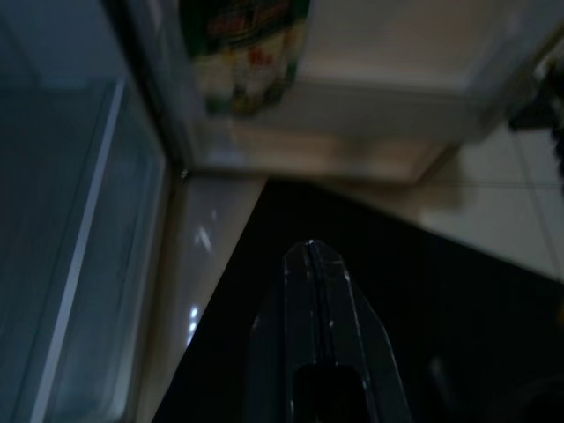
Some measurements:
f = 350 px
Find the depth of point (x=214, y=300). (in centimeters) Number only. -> 68
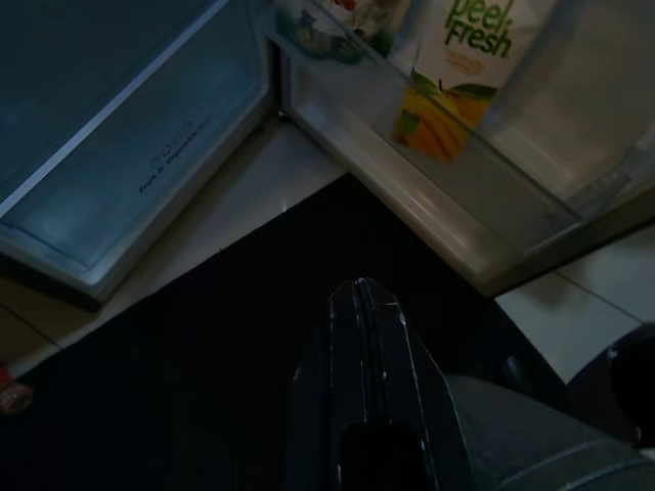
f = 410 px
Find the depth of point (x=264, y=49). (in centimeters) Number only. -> 67
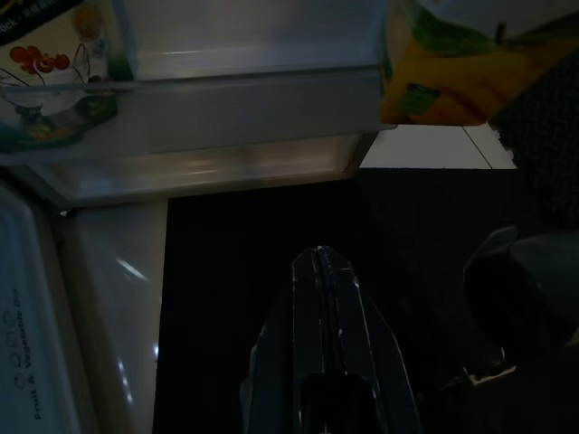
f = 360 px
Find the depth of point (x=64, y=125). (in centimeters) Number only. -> 31
